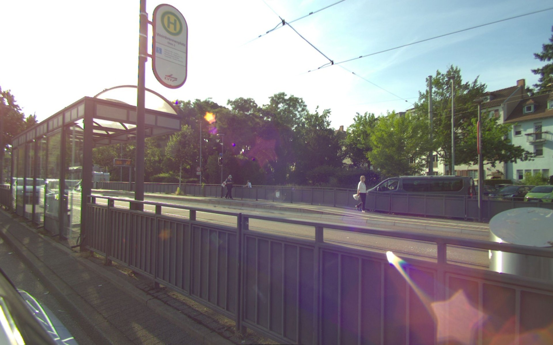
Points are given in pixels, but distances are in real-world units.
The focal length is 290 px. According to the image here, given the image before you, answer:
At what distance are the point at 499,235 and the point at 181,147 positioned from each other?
68.6 ft

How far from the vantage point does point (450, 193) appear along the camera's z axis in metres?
12.8

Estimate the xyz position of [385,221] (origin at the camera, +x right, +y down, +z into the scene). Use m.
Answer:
(4.08, 1.74, 10.32)

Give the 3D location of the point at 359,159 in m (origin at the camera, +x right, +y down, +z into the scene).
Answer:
(10.24, -1.38, 33.53)

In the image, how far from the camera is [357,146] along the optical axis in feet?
103

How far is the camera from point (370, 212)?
13.6 metres

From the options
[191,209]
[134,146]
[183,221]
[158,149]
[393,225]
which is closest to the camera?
[134,146]

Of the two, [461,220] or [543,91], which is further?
[543,91]

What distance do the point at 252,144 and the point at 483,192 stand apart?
24296 mm

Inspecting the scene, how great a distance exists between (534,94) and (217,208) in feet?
195

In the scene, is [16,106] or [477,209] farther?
[16,106]

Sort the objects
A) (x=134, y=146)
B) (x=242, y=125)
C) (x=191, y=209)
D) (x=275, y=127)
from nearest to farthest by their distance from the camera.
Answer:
(x=134, y=146) < (x=191, y=209) < (x=242, y=125) < (x=275, y=127)

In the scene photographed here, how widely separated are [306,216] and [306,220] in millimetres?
1080

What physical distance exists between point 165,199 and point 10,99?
10232 millimetres

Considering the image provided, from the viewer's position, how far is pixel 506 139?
21.7m

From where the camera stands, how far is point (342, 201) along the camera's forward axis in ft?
47.9

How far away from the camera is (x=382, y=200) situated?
13.3 meters

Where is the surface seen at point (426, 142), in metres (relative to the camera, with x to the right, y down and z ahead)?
(13.69, -2.54, 25.50)

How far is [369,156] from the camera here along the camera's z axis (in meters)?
26.3

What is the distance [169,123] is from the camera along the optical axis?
6.07 meters

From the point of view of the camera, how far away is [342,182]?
2584 cm

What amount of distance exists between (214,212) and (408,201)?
350 inches

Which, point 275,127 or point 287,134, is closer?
point 287,134
